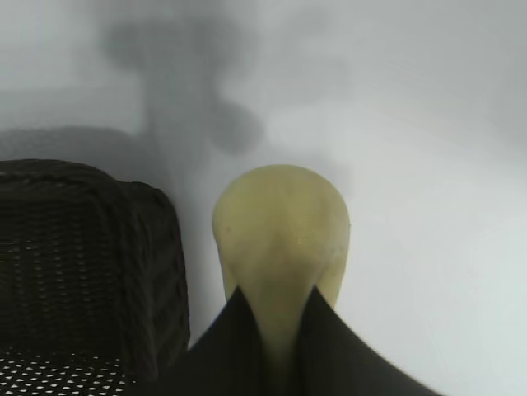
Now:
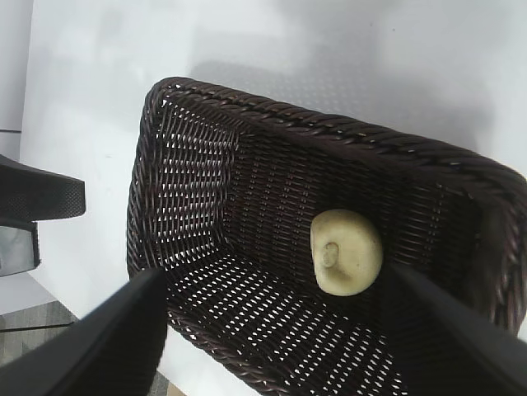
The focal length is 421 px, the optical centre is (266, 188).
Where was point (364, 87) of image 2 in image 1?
[81, 130]
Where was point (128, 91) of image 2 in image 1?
out of view
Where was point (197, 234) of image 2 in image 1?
out of view
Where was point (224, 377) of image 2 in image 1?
out of view
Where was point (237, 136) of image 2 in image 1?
out of view
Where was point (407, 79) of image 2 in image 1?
[113, 115]
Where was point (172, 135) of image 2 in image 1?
out of view
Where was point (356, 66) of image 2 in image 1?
[69, 114]
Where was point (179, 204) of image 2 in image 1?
out of view
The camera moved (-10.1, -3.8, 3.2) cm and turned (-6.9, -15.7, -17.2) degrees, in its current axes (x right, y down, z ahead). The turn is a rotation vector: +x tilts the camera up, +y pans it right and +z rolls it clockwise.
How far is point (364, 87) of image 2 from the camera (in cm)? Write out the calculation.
Match in image 1: (81, 130)
Lens distortion: small
Without the rotation = (81, 130) rotated by (6.9, 15.7, 17.2) degrees = (233, 50)
Disparity in x = 233 - 364 = -131 px
Pixels from centre = 233 - 266 = -33 px
Depth = (focal length × move right - pixels from centre × move ahead) / disparity = (421 × (-10.1) - (-33) × 3.2) / (-131) = (-4252.1 - (-105.6)) / (-131) = -4146.5 / (-131) = 31.7 cm
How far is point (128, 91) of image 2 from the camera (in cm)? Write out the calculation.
Match in image 1: out of view, so can't triangulate
Estimated depth ≈ 47.9 cm
